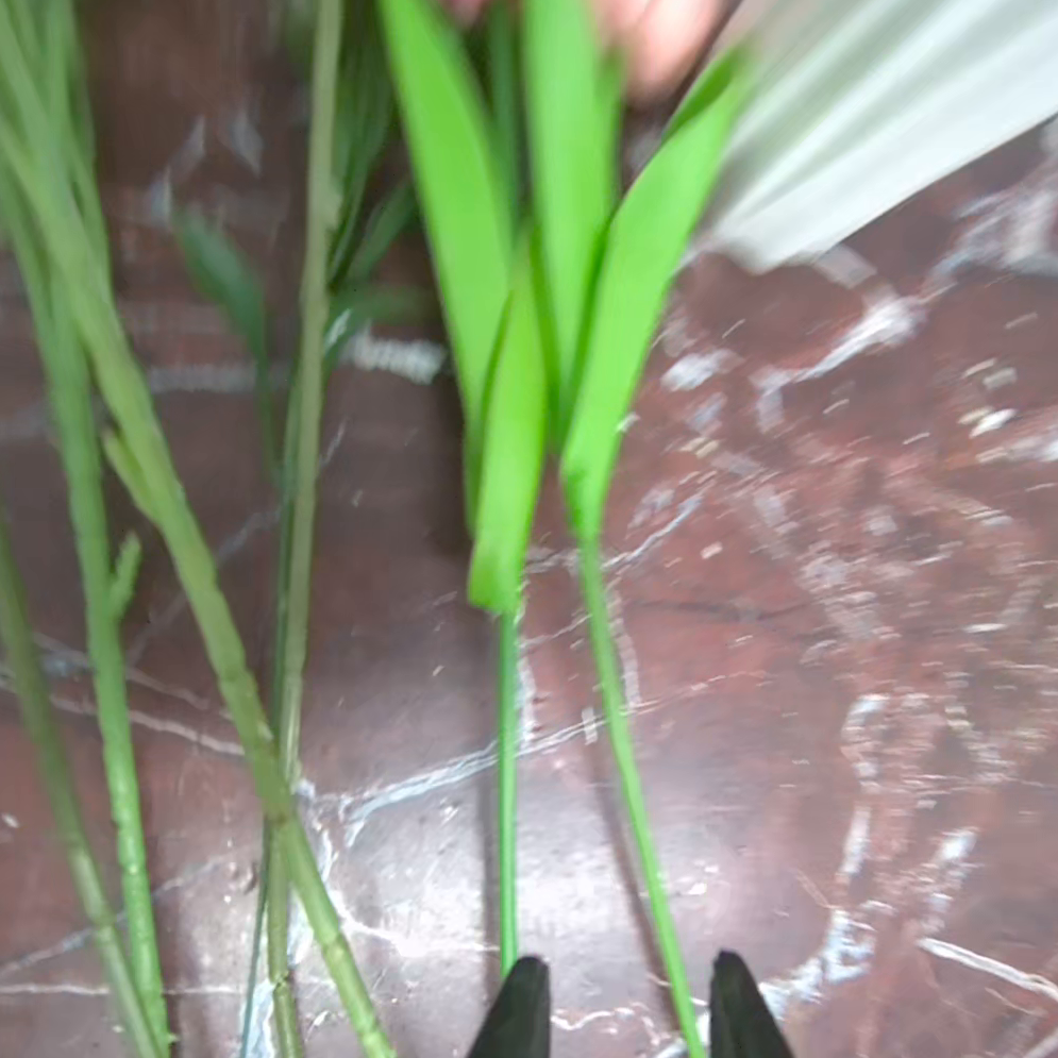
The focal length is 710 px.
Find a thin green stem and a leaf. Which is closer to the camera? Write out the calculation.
Thin green stem: pixel (617, 717), depth ~ 20.0 cm
Leaf: pixel (666, 198), depth ~ 16.5 cm
Comparison: 16.5 < 20.0
Closer to the camera: leaf
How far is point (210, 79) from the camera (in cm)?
15.6
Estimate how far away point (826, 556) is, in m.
0.23
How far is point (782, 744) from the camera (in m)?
0.22
